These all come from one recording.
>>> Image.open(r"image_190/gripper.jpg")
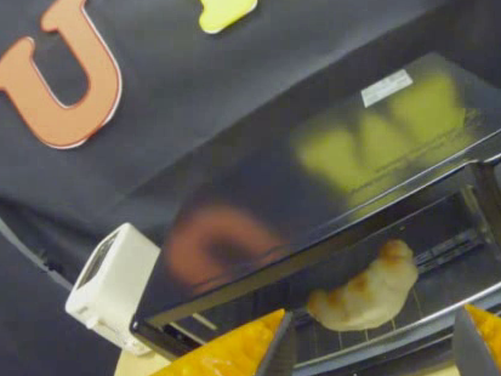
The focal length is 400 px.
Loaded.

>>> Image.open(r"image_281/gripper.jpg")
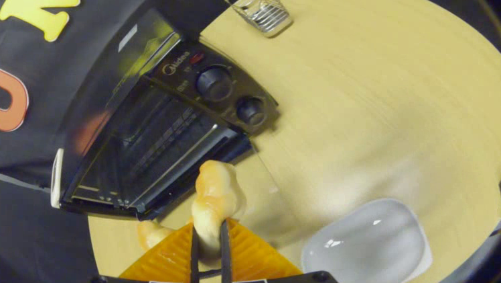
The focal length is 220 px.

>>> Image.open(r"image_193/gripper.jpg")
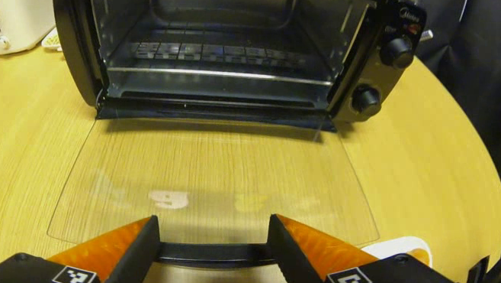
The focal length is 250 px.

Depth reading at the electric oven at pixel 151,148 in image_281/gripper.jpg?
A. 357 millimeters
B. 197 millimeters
A
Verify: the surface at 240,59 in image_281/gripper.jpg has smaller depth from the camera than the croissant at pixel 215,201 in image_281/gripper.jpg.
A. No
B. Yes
A
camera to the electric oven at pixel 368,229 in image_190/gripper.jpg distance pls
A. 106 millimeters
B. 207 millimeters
B
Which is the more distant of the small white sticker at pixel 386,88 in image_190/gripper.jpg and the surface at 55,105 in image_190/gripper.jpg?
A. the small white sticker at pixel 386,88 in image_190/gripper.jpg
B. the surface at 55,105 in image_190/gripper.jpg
B
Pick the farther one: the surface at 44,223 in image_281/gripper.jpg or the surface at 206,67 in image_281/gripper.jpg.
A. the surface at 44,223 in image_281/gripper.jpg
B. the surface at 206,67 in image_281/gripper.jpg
A
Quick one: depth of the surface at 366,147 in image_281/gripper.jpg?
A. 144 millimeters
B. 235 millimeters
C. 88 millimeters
B
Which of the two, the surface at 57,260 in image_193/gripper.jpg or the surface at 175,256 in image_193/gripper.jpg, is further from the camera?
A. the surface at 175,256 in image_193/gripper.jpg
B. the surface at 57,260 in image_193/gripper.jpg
A
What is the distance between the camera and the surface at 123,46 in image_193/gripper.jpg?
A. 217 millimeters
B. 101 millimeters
A
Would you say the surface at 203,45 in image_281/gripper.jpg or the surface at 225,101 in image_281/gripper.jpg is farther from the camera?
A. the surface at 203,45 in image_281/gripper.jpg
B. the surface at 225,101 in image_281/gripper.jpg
B
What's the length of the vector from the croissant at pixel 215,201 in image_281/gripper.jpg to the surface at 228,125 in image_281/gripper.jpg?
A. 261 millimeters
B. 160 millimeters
B
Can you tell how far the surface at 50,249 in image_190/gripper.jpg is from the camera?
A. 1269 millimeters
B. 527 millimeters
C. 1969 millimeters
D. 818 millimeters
D
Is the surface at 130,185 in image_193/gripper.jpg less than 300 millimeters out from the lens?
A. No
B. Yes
B
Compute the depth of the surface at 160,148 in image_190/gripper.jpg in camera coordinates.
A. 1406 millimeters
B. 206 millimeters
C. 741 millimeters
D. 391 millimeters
C
